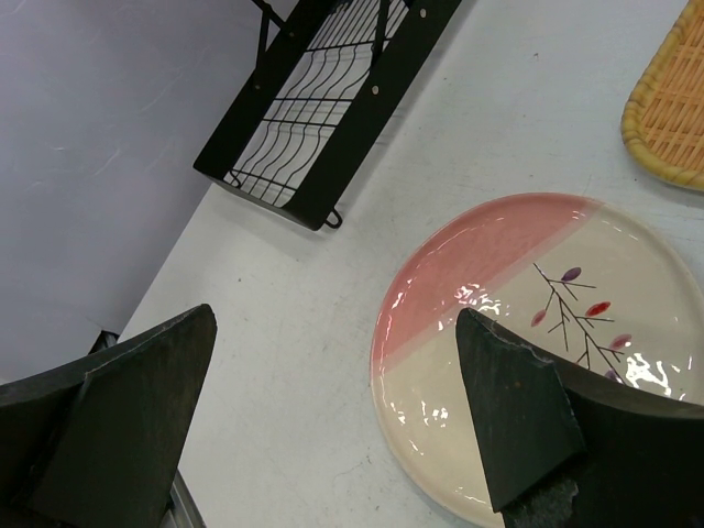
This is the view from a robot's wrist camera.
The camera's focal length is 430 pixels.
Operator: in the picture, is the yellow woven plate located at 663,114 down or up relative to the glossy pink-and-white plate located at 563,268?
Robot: up
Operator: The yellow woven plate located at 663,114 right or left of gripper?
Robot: right
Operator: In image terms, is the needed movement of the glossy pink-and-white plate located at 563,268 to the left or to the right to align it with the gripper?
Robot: left
